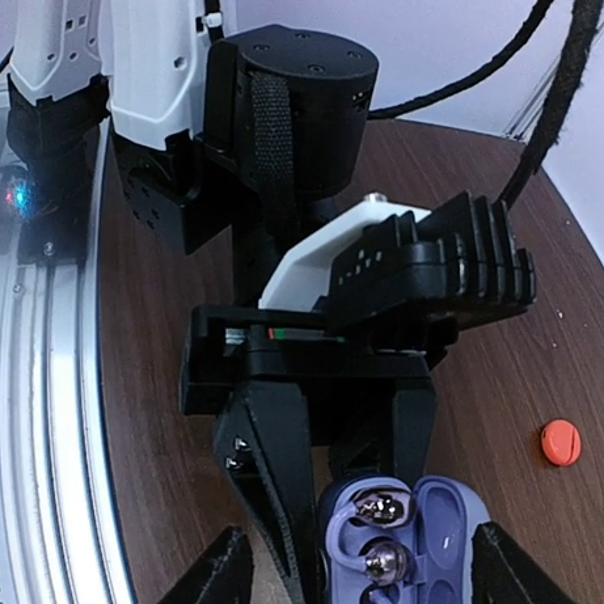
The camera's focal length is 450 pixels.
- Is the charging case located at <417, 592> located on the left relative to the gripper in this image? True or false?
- False.
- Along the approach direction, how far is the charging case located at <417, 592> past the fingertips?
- About 8 mm.
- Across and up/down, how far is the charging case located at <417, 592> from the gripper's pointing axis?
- Right 17 mm, then down 35 mm.
